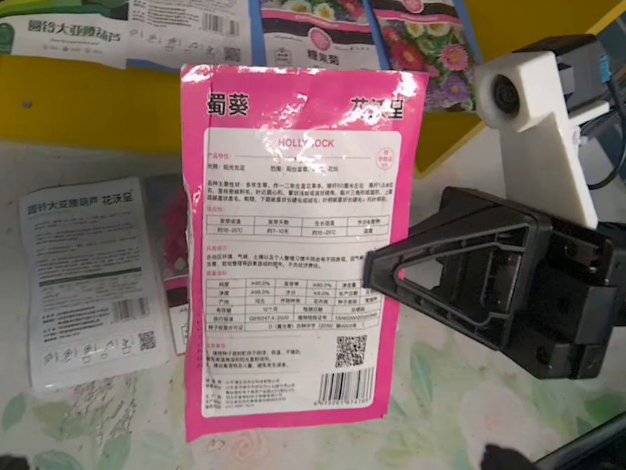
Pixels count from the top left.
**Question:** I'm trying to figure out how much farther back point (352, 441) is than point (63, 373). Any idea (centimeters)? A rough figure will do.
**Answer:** Something like 9 centimetres.

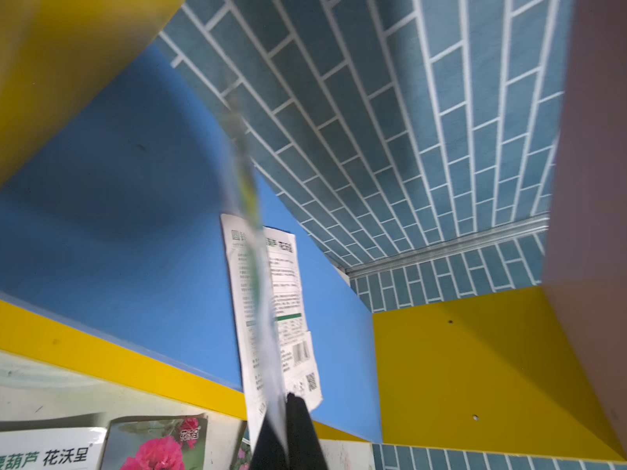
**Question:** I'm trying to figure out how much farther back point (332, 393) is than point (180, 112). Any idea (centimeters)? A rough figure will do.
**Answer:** Something like 10 centimetres.

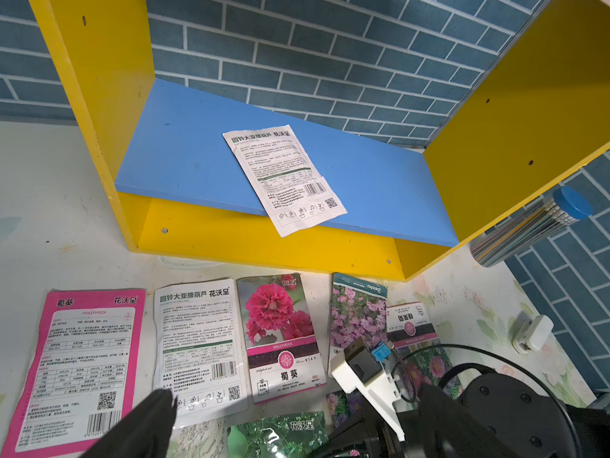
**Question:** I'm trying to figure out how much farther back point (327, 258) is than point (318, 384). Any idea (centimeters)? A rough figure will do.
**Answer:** Something like 12 centimetres.

